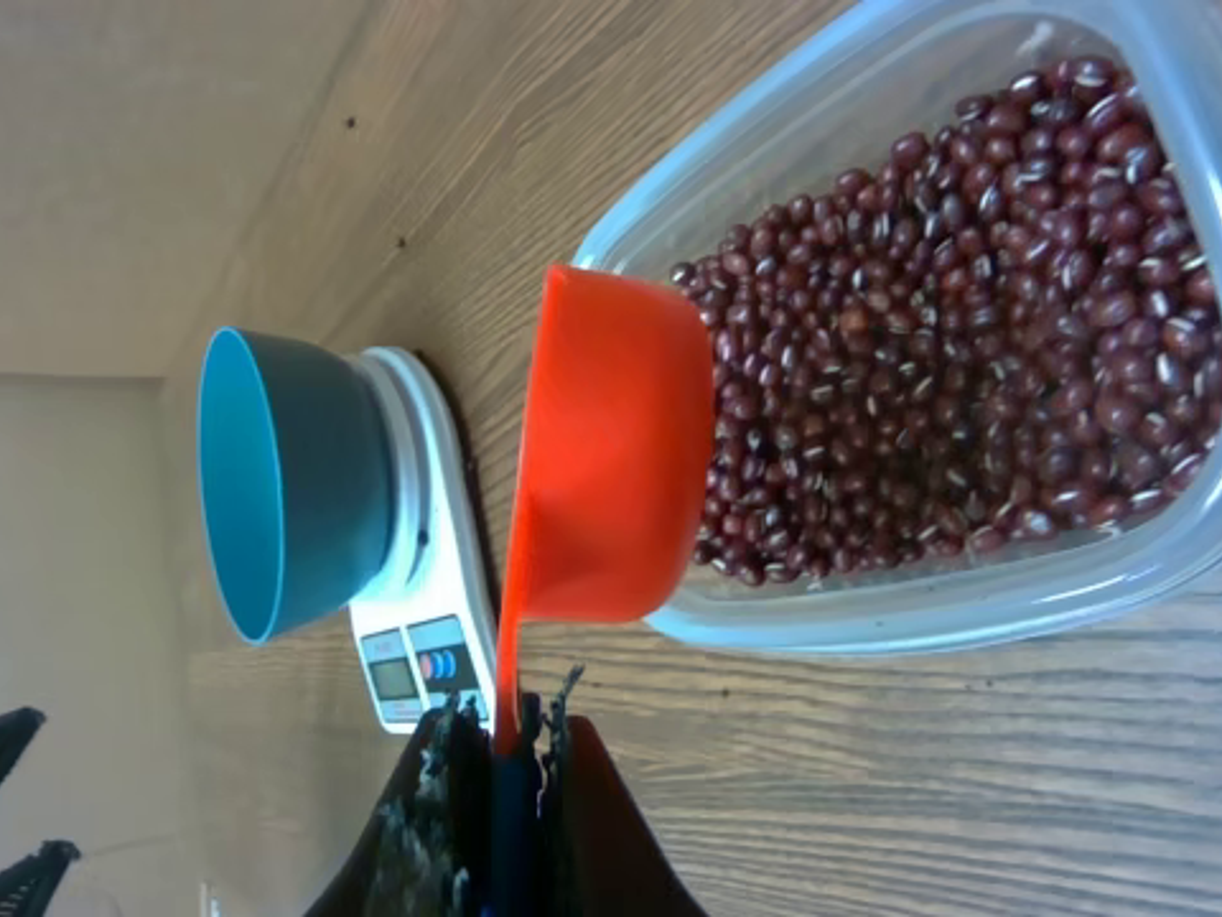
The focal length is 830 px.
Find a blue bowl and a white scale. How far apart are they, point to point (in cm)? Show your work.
Blue bowl: at (291, 421), depth ≈ 37.5 cm
White scale: at (421, 612), depth ≈ 44.3 cm
Difference across the image ≈ 11.1 cm
Depth difference = 44.3 − 37.5 = 6.8 cm
Straight-line distance = √(difference across the image² + depth difference²) = √(11.1² + 6.8²) = 13.0 cm
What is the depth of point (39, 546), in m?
1.044
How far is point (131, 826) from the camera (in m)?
1.061
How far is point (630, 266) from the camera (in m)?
0.225
